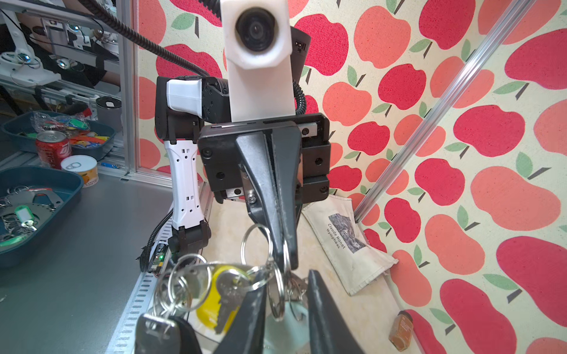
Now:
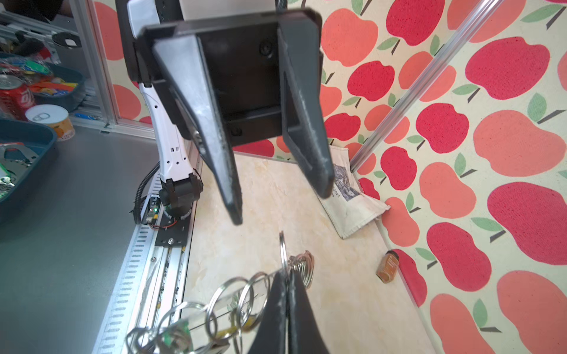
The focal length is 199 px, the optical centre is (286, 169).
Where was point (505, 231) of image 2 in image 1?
[521, 290]
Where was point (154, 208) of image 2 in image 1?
[160, 255]
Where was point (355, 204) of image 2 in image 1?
[361, 256]
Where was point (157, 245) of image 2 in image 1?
[158, 295]
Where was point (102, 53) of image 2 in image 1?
[136, 113]
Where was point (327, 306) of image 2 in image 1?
out of view
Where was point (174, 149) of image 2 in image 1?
[189, 197]
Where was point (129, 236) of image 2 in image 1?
[133, 284]
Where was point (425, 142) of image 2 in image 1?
[426, 194]
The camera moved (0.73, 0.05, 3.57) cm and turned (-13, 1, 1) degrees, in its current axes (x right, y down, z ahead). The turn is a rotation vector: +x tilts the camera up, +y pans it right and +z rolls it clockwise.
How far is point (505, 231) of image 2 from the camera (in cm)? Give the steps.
In image 1: (521, 290)
Lens distortion: small, but non-square pixels can throw off triangulation
Depth by eye ≈ 52.4 cm
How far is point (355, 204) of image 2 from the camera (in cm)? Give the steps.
In image 1: (361, 256)
Lens distortion: small
Corrected for the turn = (361, 256) rotated by (13, -1, -1) degrees = (353, 205)
Shift in x = 353 - 355 = -2 px, too small to triangulate
Depth by eye ≈ 73.9 cm
